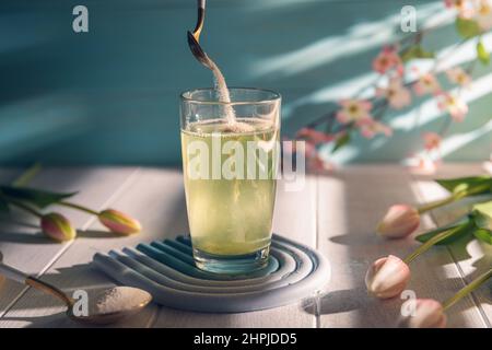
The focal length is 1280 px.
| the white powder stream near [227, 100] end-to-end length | 5.8 cm |
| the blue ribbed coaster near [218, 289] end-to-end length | 16.8 cm |
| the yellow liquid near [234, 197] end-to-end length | 9.9 cm |
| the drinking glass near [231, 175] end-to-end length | 13.2 cm |
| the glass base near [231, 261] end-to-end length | 5.3 cm |
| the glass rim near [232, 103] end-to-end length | 7.4 cm |
